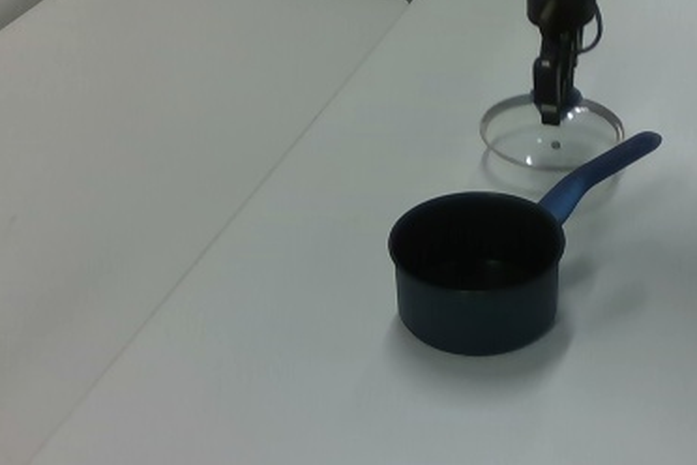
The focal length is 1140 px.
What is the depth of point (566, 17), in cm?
121.5
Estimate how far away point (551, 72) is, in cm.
122.6
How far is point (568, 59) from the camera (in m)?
1.259
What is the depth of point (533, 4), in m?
1.227
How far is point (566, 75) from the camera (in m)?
1.266
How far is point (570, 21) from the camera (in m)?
1.219
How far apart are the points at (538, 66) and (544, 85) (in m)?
0.025
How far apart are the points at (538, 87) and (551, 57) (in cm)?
3.6
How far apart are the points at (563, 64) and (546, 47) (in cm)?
3.6
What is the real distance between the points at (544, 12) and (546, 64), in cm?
5.5
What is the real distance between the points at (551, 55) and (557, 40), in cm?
1.7
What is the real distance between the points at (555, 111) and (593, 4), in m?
0.128
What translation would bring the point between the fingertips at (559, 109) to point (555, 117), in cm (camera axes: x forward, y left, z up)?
-4.2, 1.1, -1.4
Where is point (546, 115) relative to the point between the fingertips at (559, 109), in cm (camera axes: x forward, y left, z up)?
-3.9, 2.1, -1.1
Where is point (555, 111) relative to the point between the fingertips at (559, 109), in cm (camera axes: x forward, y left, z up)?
-4.7, 1.1, -0.8
